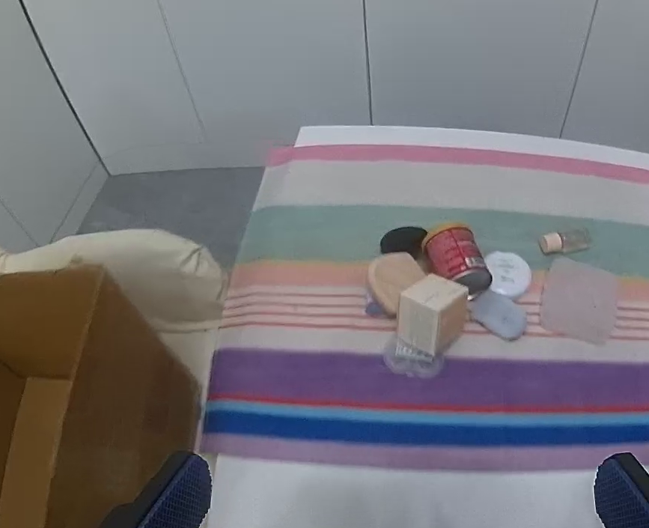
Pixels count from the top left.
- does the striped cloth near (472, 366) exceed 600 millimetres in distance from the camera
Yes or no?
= no
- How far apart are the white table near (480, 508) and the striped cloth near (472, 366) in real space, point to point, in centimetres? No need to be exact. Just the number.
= 14
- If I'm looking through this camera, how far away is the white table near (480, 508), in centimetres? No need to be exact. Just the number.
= 34
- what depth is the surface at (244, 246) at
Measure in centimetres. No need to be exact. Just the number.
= 55
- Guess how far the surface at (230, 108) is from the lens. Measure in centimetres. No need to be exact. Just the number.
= 115
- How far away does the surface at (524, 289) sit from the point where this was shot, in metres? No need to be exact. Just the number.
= 0.44
